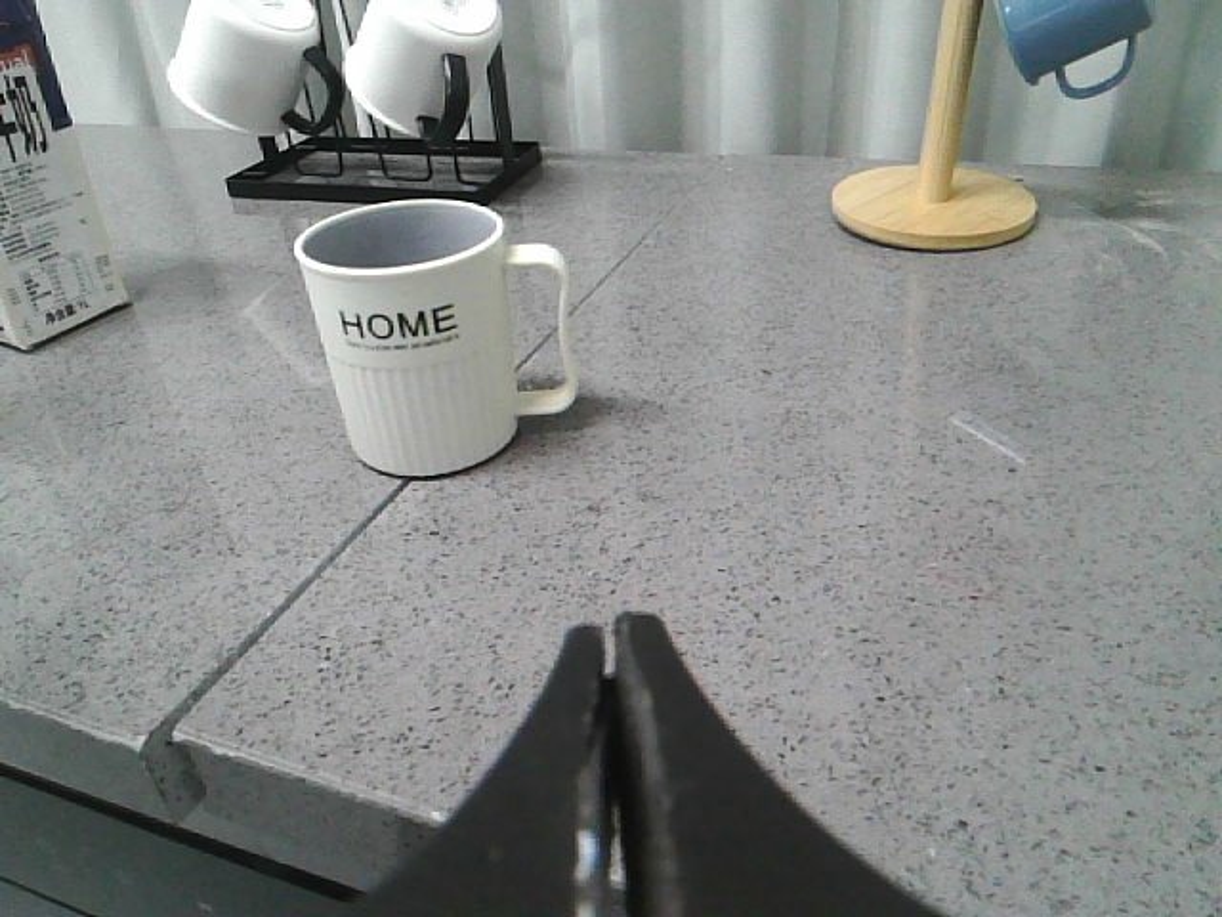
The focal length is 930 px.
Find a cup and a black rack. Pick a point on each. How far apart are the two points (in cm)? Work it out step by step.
Cup: at (405, 276), depth ~ 33.8 cm
Black rack: at (329, 167), depth ~ 79.9 cm
Offset in the image plane ~ 24.1 cm
Depth offset = 79.9 - 33.8 = 46.1 cm
Straight-line distance = sqrt(offset in the image plane**2 + depth offset**2) = sqrt(24.1**2 + 46.1**2) = 52.0 cm
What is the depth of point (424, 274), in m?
0.340
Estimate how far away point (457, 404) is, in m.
0.375
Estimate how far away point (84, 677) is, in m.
0.307
